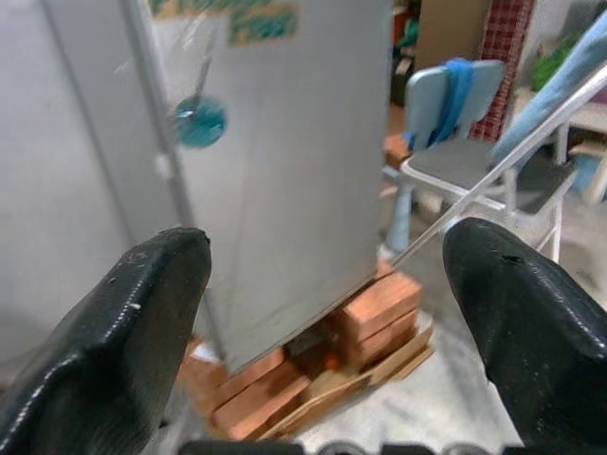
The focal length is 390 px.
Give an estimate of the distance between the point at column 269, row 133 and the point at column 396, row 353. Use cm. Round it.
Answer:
64 centimetres
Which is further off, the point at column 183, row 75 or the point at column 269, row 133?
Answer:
The point at column 269, row 133
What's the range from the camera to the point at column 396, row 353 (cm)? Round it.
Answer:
95 centimetres
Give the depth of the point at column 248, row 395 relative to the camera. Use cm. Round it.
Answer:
88 centimetres
